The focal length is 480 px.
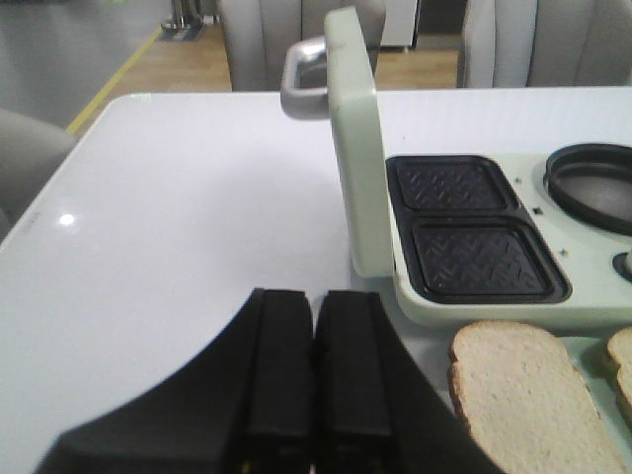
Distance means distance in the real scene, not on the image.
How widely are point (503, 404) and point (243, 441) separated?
13.41 inches

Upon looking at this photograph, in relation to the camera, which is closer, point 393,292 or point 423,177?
point 393,292

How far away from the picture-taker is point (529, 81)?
1.399m

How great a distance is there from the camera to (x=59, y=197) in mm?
642

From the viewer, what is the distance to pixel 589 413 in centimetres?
35.9

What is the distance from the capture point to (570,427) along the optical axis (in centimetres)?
35.0

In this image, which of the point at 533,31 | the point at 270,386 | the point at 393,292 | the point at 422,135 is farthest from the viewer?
the point at 533,31

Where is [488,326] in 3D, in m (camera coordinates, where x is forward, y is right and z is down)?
(0.410, 0.144, 0.094)

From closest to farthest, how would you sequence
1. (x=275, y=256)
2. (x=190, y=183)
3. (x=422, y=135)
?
(x=275, y=256) → (x=190, y=183) → (x=422, y=135)

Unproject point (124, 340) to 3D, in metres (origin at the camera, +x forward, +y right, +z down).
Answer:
(0.458, -0.180, 0.117)

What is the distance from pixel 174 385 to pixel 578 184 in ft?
1.914

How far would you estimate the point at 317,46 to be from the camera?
0.445m

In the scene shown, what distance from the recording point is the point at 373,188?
12.88 inches

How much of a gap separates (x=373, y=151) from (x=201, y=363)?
243mm

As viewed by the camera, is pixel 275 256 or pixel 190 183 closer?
pixel 275 256

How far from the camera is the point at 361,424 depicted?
7.3 centimetres

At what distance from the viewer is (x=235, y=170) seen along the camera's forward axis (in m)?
0.695

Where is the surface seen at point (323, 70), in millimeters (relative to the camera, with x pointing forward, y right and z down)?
(434, 6, -129)

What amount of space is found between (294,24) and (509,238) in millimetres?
1278

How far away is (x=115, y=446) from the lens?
0.203ft

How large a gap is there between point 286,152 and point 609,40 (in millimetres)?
1033

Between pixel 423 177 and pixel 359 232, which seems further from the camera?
pixel 423 177
